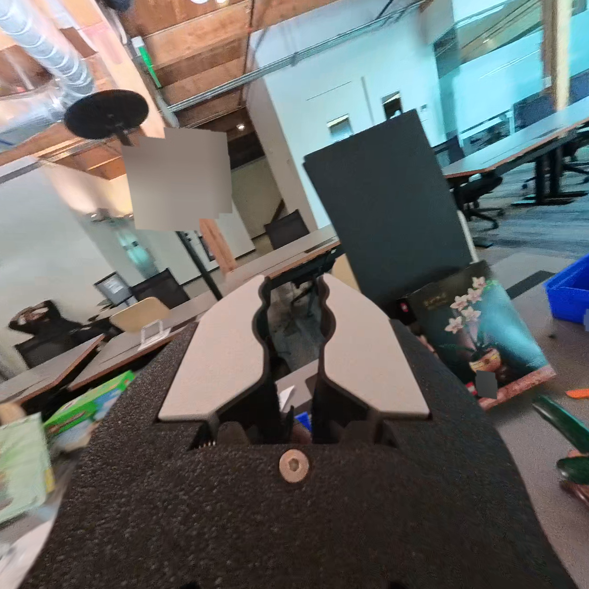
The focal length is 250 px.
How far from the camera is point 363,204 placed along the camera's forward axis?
54.8 cm

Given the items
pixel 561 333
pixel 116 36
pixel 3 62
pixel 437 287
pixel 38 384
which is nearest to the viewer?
pixel 437 287

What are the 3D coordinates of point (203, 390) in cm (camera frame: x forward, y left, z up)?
(6.9, 2.5, -2.7)

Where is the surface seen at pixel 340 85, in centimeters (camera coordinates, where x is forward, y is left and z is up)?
(431.2, -80.0, 364.8)

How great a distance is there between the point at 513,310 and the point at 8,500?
3.701 ft

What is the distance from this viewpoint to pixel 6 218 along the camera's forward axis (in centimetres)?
369.4

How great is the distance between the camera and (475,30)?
4098mm

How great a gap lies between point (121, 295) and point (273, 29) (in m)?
4.508

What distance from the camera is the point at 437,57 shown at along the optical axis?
14.683ft

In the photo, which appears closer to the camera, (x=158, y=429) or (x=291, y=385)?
(x=158, y=429)

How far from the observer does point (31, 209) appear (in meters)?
3.745

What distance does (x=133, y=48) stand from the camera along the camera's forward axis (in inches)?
97.35

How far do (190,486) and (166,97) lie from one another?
19.072 feet

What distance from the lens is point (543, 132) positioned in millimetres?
2272

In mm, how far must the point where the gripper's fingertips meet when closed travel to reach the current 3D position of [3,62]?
4343

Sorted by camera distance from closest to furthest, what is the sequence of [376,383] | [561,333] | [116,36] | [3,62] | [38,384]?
1. [376,383]
2. [561,333]
3. [38,384]
4. [116,36]
5. [3,62]

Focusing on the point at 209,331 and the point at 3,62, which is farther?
the point at 3,62

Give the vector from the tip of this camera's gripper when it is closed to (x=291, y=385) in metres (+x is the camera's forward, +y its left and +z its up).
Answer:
(0.657, 0.011, -0.305)

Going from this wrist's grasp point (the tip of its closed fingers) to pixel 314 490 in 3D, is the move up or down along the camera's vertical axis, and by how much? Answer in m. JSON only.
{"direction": "down", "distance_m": 0.046}

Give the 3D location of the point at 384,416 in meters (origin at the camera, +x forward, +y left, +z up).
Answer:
(0.062, -0.023, -0.031)

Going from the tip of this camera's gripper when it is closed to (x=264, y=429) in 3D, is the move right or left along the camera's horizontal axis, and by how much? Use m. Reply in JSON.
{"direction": "left", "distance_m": 0.048}

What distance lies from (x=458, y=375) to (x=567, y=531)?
0.747ft

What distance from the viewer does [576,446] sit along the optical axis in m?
0.339

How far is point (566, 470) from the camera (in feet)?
1.080

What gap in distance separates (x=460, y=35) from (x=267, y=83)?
3.285 meters

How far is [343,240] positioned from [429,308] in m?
0.227

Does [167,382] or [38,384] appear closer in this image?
[167,382]
